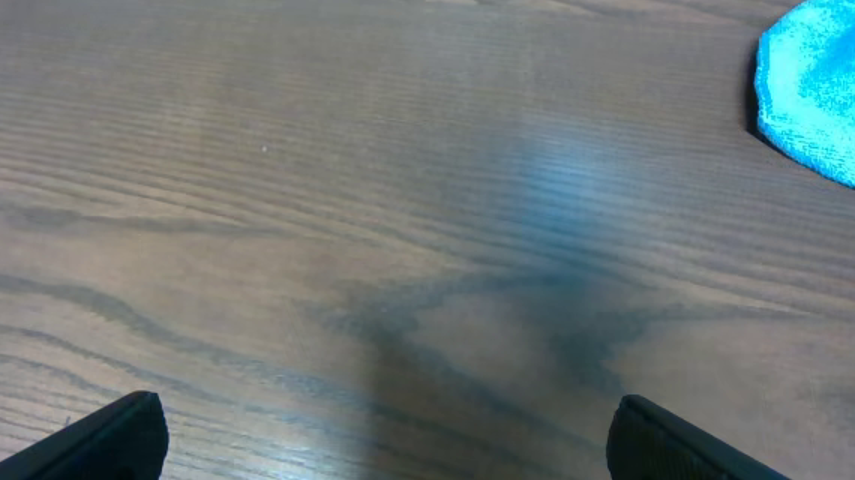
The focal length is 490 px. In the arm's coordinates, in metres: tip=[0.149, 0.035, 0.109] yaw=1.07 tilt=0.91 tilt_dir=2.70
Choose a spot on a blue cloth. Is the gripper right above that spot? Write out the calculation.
Blue cloth: at (806, 75)
Spot straight below the gripper: (398, 452)
Gap right in the image ≈ 0.213 m
Gap up in the image ≈ 0.182 m
Image right, in the arm's axes = (cos(yaw), sin(yaw)) = (cos(1.07), sin(1.07)) = (0.480, 0.877)
Image up, in the arm's axes = (-sin(yaw), cos(yaw)) = (-0.877, 0.480)
Move = gap right * image right + gap up * image up = 0.213 * (0.480, 0.877) + 0.182 * (-0.877, 0.480) = (-0.057, 0.274) m
Target = tip + move = (0.149, 0.035) + (-0.057, 0.274) = (0.092, 0.309) m
Length of the move = sqrt((-0.057)^2 + 0.274^2) = 0.280 m
Lined up (within 0.02 m)? 0.280 >= 0.02, so no
